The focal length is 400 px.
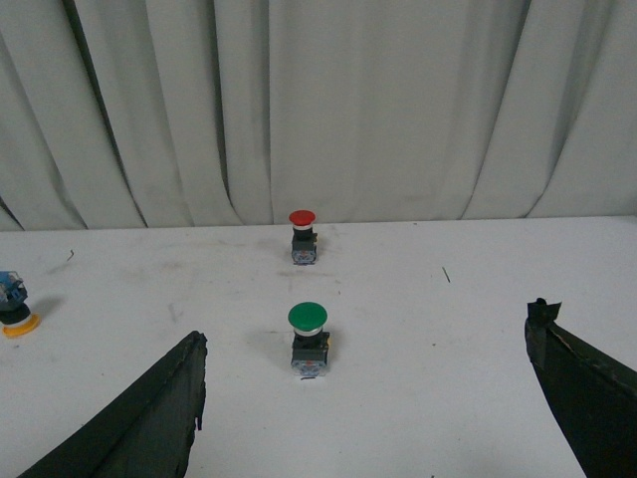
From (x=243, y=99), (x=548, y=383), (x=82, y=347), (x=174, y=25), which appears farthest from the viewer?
(x=243, y=99)

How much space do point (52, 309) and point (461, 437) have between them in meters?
0.522

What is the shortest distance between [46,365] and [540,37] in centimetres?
72.3

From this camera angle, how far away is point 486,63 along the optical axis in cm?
53.9

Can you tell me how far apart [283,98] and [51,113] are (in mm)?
340

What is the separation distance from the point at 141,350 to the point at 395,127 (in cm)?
45.6

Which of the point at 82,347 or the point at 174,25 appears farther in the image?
the point at 174,25

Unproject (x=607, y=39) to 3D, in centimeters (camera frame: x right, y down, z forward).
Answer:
(37.6, -26.6, 51.2)

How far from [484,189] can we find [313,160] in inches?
11.42

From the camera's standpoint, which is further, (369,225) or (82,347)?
(369,225)

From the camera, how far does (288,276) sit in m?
0.573

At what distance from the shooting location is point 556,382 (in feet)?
0.293

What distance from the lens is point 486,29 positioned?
1.684 feet

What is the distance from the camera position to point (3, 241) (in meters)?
0.687

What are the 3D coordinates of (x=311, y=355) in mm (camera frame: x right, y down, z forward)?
(-8, 110, 394)

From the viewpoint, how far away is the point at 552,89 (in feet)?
1.813

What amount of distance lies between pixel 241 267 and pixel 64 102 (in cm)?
34.7

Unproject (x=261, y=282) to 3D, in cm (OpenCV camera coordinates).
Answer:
(-8.2, 5.5, 56.3)

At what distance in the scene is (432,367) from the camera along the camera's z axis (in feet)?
1.390

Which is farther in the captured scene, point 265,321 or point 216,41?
point 216,41

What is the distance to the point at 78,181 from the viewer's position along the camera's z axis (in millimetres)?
645

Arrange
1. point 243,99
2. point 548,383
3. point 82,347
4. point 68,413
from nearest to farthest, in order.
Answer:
point 548,383, point 68,413, point 82,347, point 243,99

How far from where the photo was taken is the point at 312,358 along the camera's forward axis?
39.5 centimetres
